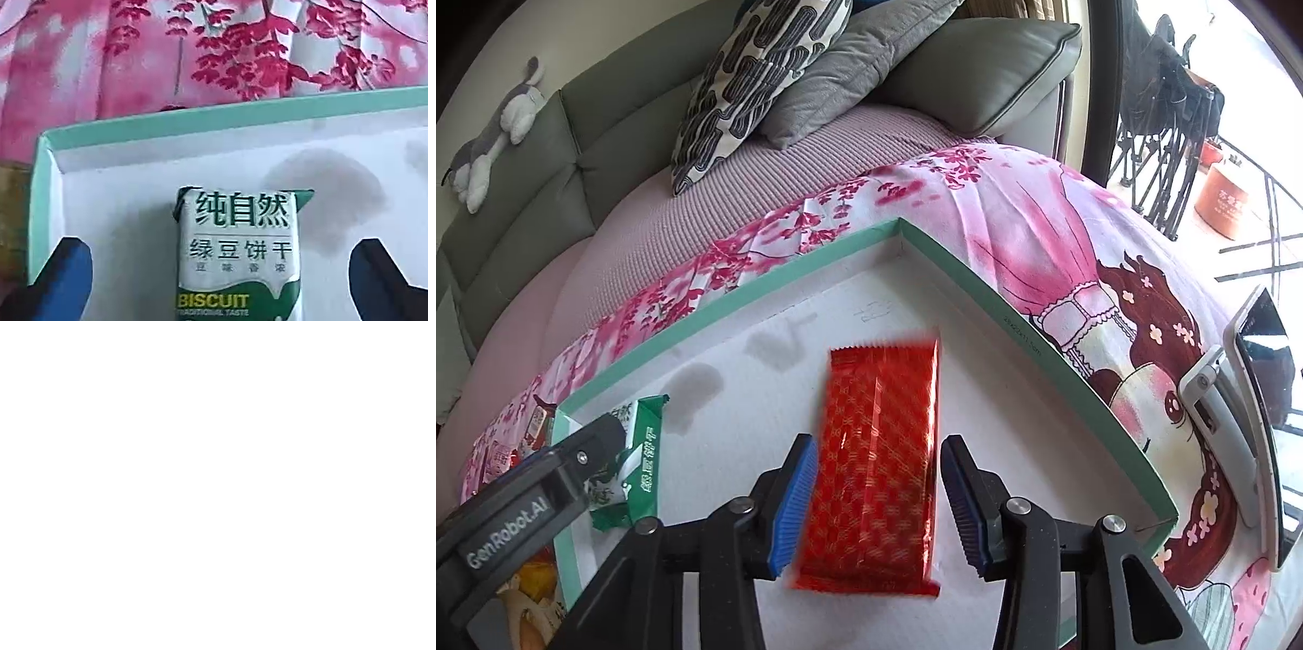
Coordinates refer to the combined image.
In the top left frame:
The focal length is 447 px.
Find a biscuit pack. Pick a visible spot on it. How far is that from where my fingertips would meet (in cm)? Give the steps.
Where the fingertips would meet: at (217, 247), depth ≈ 13.1 cm
Biscuit pack: at (239, 285), depth ≈ 13.7 cm
Ahead = object depth - fingertip depth = 13.7 - 13.1 = 0.6 cm
Right of the fingertips ≈ 0.7 cm
Down from the fingertips ≈ 1.5 cm
Distance = √(ahead² + right² + down²) = √(0.6² + 0.7² + 1.5²) = 1.8 cm
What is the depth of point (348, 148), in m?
0.201
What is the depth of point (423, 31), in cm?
26.2
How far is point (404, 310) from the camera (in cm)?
8.0
